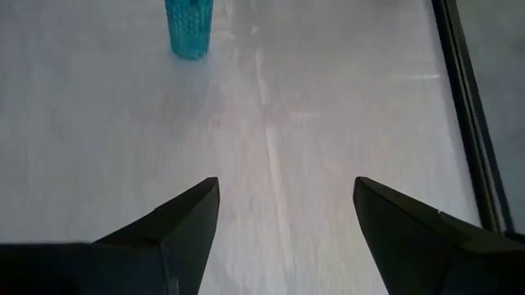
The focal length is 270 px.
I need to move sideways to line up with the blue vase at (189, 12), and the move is 9.3 centimetres to the left.
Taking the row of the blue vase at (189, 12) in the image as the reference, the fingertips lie below it.
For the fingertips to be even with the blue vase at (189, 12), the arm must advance 23.6 centimetres.
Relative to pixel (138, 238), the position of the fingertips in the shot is higher.
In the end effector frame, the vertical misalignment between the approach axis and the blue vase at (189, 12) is 9.2 centimetres up.
